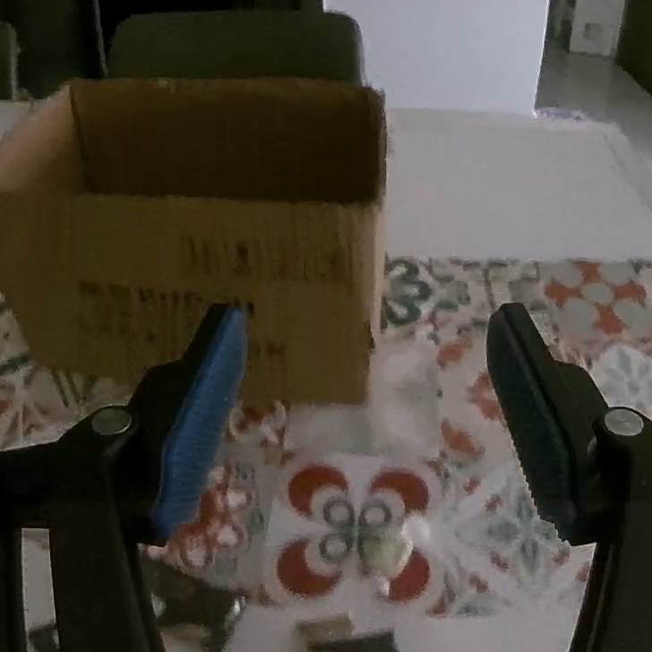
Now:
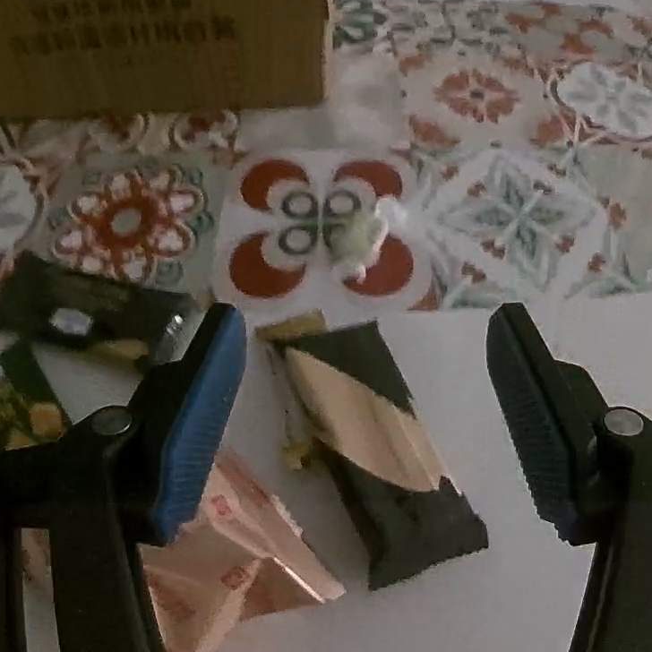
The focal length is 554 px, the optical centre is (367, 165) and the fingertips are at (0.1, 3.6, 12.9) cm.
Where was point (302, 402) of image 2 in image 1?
out of view
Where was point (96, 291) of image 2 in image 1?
[168, 581]
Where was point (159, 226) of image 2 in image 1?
[217, 520]
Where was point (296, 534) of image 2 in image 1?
out of view
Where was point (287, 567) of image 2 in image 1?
out of view
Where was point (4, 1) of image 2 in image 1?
[67, 291]
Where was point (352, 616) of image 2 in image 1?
out of view
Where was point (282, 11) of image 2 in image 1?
[329, 342]
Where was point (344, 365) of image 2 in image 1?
out of view
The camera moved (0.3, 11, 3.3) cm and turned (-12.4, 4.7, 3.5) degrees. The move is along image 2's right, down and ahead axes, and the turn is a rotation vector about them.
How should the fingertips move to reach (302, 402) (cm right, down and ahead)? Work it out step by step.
In image 1: out of view, so can't triangulate
Estimated depth ≈ 16.4 cm
Right of the camera ≈ -2.1 cm
Down from the camera ≈ 7.6 cm
From the fingertips = (right, down, depth) - fingertips = (-2.1, 7.6, 16.4) - (0.1, 3.6, 12.9) = (-2.2, 4.0, 3.5) cm
Would the fingertips close on that exact spot? no
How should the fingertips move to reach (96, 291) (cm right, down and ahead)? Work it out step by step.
In image 1: (168, 581)
Lens distortion: too large to triangulate
Estimated depth ≈ 19.5 cm
Right of the camera ≈ -10.6 cm
Down from the camera ≈ 5.0 cm
From the fingertips = (right, down, depth) - fingertips = (-10.6, 5.0, 19.5) - (0.1, 3.6, 12.9) = (-10.7, 1.4, 6.6) cm
Would the fingertips close on that exact spot? no
